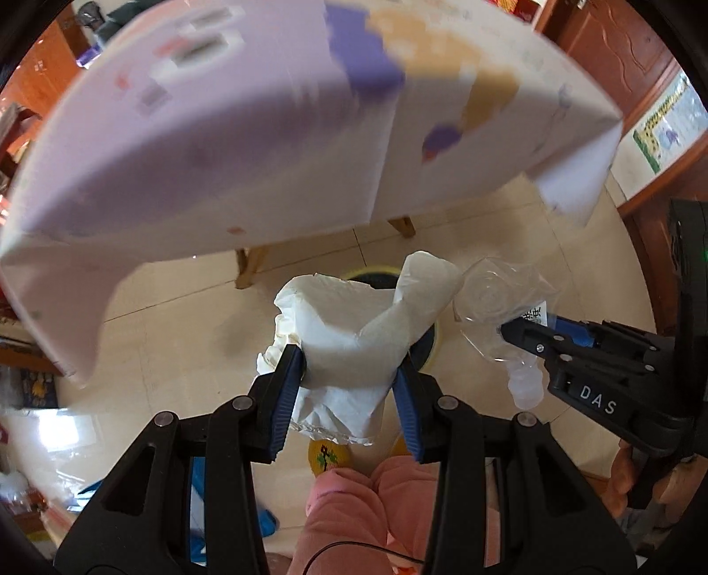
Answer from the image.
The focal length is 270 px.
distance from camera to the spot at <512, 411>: 0.662 metres.
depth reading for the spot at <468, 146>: 0.158 metres.
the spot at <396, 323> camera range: 0.105 metres.
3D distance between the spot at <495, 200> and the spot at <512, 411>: 0.764 metres.
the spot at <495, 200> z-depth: 0.908 metres.
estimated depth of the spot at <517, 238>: 0.861 metres.
